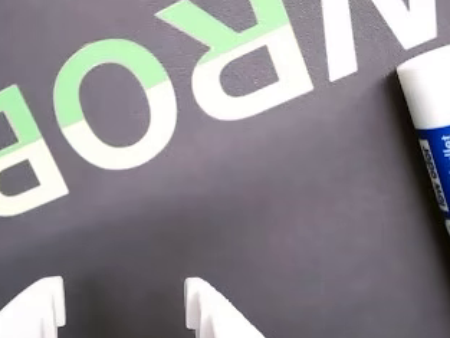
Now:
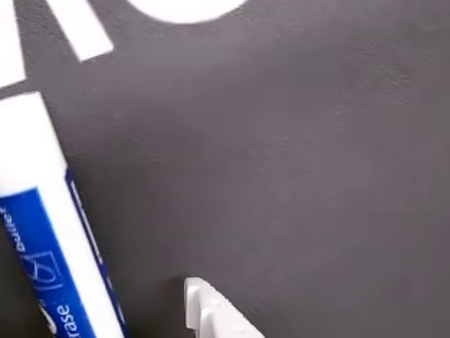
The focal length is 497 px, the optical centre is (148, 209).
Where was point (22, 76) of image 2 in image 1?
[434, 35]
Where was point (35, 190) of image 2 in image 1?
out of view
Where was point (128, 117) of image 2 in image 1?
out of view
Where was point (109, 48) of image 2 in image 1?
out of view
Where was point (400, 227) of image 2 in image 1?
out of view
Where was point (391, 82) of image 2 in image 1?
out of view
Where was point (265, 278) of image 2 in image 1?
out of view
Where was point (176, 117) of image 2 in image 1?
out of view
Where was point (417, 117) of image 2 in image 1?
out of view
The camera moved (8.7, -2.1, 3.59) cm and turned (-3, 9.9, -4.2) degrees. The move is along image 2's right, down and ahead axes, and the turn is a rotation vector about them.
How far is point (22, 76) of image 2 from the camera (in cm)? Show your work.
In image 1: (434, 35)
Lens distortion: small
With the camera's turn undone = (434, 35) rotated by (3, -9.9, 4.2) degrees = (345, 38)
Disparity in x = 345 - 22 = 323 px
Pixels from centre = 345 - 148 = 197 px
Depth = (focal length * move right - pixels from centre * move ahead) / disparity = (497 * 8.7 - 197 * 3.59) / 323 = (4323.9 - 707.23) / 323 = 3616.67 / 323 = 11.2 cm
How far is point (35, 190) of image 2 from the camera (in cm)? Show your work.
In image 1: out of view, so can't triangulate
Depth by eye: about 10.3 cm
